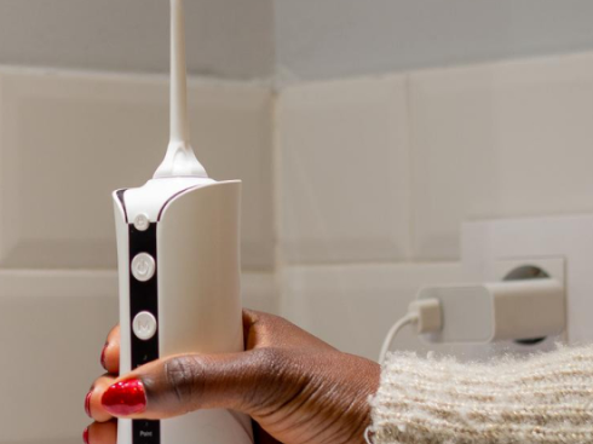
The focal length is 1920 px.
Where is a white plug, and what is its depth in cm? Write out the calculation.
Position in the image: (491, 311)
Endpoints: (412, 311), (565, 307)
Span in the image = √((565 - 412)² + (311 - 307)²) = 153 px
Real span ≈ 7.6 cm
Depth = focal length · real span / span in the image = 1920 · 7.6 / 153 = 95.4 cm
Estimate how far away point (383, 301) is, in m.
1.043
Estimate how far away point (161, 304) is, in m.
0.764
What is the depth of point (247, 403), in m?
0.768
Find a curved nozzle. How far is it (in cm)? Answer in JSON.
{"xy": [179, 97], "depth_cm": 78.6}
